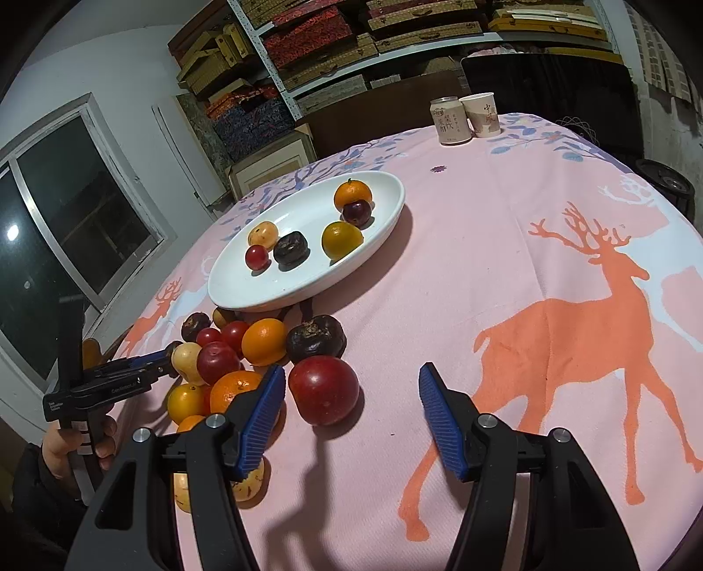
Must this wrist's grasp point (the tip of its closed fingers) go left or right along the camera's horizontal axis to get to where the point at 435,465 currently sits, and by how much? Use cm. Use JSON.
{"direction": "right", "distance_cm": 3.9}

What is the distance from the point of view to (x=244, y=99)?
1304 millimetres

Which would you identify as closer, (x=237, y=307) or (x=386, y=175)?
(x=237, y=307)

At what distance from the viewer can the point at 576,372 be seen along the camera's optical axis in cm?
10.7

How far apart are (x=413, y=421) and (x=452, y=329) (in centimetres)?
6.4

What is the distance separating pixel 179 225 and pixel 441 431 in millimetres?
1670

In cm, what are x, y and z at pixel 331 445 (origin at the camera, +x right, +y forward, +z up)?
(-1.3, 14.1, -8.5)

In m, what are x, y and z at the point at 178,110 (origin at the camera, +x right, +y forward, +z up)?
(-1.113, 1.126, 1.198)

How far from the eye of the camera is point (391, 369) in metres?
0.164

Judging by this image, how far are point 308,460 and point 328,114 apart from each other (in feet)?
4.900

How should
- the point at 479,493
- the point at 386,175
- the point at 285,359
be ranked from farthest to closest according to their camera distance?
the point at 386,175
the point at 285,359
the point at 479,493

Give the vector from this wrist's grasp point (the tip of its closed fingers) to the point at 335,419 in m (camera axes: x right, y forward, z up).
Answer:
(-0.011, 0.007, -0.028)

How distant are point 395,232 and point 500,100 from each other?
3.838 feet

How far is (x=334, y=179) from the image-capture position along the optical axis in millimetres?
377

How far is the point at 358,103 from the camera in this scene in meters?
1.108

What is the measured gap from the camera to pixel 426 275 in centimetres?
21.0

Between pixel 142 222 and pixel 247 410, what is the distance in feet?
5.427

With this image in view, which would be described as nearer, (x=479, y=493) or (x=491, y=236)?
(x=479, y=493)

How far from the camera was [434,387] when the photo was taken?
100mm

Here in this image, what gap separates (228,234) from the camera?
0.526 m

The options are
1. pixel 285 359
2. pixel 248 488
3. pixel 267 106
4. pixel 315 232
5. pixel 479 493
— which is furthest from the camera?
pixel 267 106

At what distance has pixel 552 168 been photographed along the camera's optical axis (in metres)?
0.236

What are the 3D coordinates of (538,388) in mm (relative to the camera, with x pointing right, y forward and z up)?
(97, 111, -47)

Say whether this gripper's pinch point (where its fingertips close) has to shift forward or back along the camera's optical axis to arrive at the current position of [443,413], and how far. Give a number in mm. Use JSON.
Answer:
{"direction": "back", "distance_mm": 44}

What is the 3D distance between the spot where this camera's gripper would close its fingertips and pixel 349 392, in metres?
0.017

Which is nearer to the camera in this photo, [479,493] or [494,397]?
[479,493]

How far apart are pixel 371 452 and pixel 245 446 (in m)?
0.083
